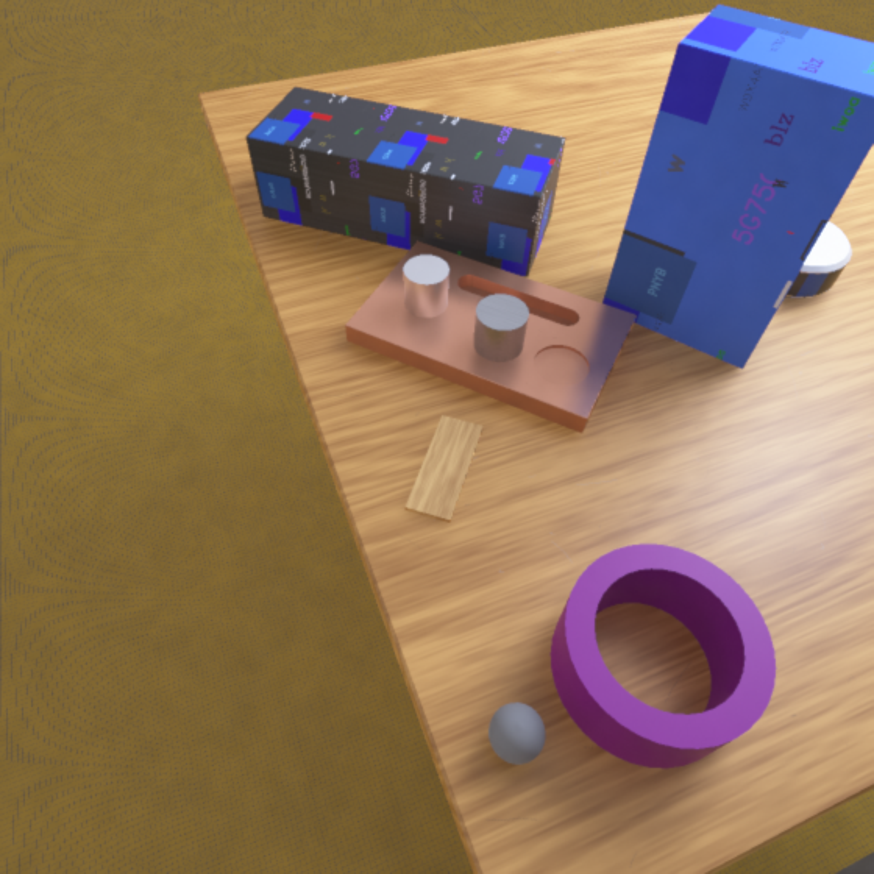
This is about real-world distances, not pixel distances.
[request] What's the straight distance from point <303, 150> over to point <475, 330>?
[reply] ~0.22 metres
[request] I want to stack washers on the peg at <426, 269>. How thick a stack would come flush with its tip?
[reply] ~0.03 metres
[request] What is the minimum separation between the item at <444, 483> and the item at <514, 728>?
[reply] ~0.12 metres
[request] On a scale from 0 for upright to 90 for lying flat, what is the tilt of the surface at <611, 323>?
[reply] ~90°
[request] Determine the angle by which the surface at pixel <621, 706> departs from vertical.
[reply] ~90°
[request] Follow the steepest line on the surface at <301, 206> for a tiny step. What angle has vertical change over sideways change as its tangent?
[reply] ~90°
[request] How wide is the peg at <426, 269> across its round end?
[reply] ~0.03 metres
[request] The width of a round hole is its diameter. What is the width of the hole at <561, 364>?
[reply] ~0.04 metres
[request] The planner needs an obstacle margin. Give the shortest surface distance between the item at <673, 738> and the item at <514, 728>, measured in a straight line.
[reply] ~0.02 metres
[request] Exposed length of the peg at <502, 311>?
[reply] ~0.03 metres
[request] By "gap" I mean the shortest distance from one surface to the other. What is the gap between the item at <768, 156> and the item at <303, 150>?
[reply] ~0.07 metres
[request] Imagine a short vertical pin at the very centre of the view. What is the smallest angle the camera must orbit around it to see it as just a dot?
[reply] ~37°
